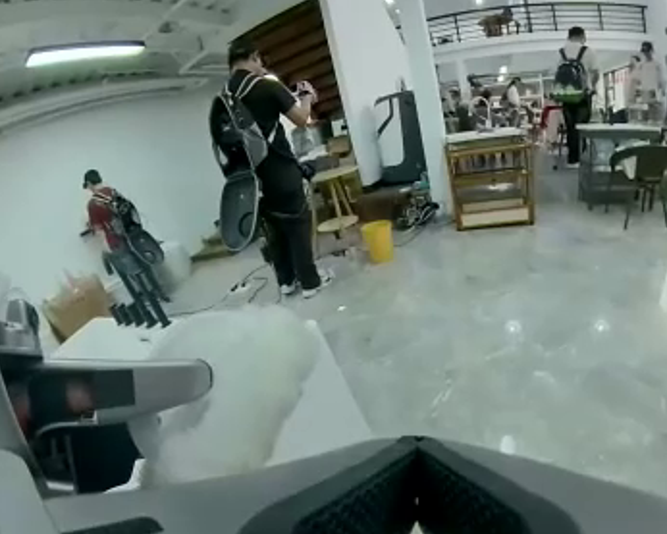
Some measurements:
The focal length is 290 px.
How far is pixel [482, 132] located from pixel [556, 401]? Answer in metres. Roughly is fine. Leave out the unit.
2.3
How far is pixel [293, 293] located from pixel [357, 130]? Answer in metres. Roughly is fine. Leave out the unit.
2.1
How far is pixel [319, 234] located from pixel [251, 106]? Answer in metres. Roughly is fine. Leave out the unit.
1.9
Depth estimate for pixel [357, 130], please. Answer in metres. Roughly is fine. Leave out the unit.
3.2
